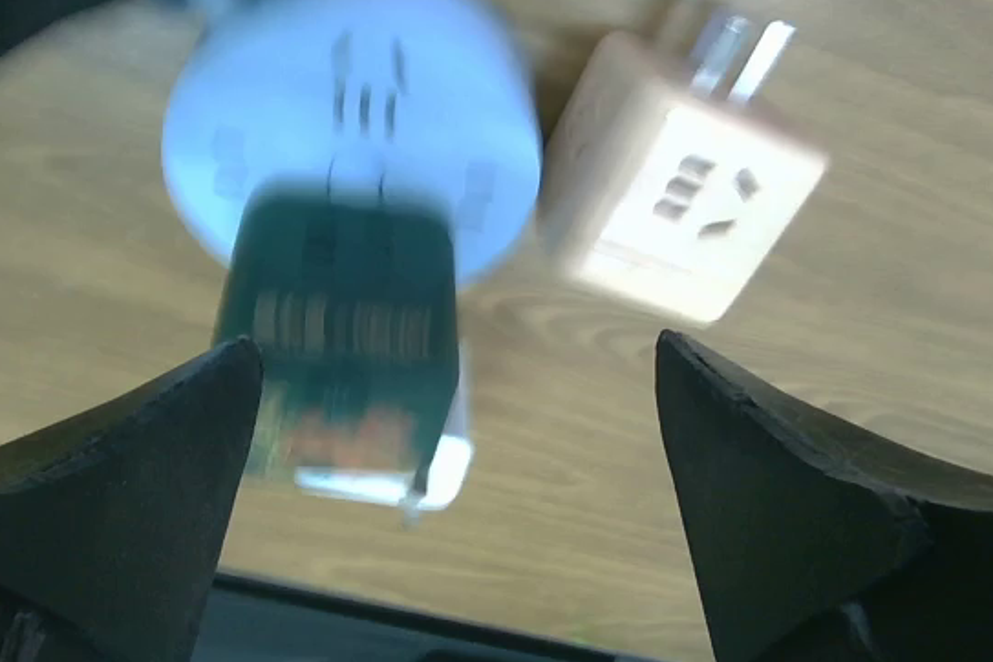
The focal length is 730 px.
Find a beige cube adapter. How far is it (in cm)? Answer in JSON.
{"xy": [673, 180], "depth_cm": 17.9}
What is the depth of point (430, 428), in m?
0.161
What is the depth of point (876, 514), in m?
0.065
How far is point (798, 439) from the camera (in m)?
0.089
